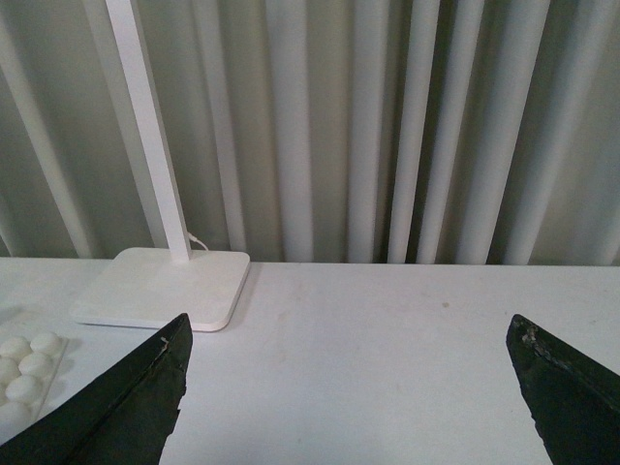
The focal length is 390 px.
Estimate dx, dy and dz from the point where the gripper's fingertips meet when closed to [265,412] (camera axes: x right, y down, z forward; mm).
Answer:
(-51, 149, 275)

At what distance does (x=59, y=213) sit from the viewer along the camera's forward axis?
0.63 m

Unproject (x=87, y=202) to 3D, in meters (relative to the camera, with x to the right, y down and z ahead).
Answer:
(-0.365, -0.056, 0.627)

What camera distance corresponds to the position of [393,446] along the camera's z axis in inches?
13.51

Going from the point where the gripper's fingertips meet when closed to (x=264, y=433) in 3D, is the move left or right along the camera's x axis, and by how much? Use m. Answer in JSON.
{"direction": "left", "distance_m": 0.050}

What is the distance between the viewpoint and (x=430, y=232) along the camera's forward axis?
59.1cm

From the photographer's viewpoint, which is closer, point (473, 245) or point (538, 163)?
point (538, 163)

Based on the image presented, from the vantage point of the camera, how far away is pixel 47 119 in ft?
1.79

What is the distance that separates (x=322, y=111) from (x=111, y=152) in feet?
1.06

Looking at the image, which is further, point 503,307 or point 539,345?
point 503,307

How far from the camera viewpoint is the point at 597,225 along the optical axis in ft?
1.93

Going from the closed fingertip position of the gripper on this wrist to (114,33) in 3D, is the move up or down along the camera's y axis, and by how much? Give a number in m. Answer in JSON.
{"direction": "up", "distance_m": 0.235}

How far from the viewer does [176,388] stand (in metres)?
0.09

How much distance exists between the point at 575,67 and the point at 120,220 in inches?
26.94

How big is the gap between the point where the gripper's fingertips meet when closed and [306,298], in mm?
431

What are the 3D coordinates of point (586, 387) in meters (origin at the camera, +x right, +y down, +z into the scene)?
(0.054, 0.029, 0.074)

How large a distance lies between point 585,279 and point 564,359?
586mm

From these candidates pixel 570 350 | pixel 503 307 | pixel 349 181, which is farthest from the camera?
pixel 349 181

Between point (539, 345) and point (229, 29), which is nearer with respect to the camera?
point (539, 345)

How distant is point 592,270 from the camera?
1.871ft

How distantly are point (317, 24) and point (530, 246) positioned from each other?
0.44 m

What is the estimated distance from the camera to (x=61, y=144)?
573 millimetres

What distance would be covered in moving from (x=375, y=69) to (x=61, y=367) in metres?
0.51

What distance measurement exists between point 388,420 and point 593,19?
484mm

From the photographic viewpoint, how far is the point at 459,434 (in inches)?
13.80

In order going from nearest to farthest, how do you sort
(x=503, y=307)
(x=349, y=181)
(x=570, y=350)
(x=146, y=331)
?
1. (x=570, y=350)
2. (x=146, y=331)
3. (x=503, y=307)
4. (x=349, y=181)

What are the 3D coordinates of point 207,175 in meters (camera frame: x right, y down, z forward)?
(-0.159, -0.095, 0.599)
